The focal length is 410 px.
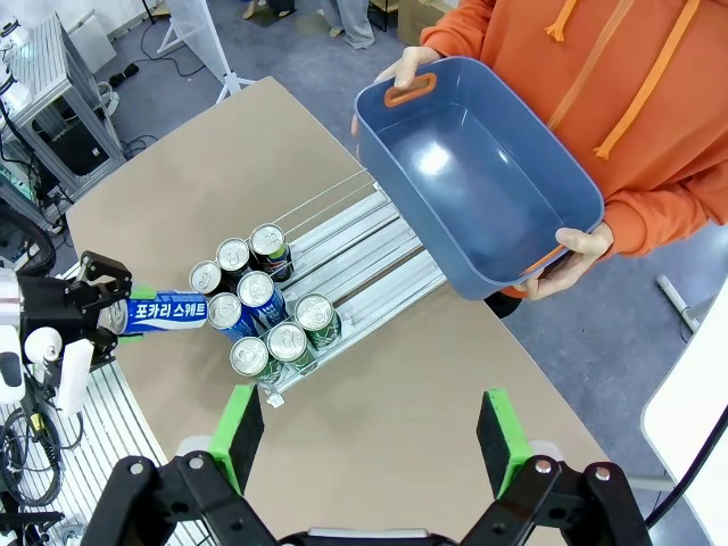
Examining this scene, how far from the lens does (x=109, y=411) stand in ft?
2.44

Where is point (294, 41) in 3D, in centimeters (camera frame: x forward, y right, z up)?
(216.9, -42.4, 146.5)

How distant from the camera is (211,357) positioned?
2.150 ft

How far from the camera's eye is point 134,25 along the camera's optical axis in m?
2.38

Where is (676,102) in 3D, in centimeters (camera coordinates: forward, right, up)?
(32.6, 34.6, 19.9)

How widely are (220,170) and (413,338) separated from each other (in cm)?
51.4

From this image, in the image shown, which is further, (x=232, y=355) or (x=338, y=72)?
(x=338, y=72)

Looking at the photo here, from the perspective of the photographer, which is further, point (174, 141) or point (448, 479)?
point (174, 141)

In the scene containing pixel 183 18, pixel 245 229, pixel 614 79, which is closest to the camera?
pixel 614 79

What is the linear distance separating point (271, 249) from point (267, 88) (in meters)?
0.51

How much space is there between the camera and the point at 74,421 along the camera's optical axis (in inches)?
28.91

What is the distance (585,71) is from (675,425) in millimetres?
651

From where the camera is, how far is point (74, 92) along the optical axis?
1.26m

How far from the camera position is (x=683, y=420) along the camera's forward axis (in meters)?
0.59

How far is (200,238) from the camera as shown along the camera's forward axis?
73.4 centimetres

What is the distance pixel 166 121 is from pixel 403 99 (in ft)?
6.43

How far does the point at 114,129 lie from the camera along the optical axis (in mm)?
1975
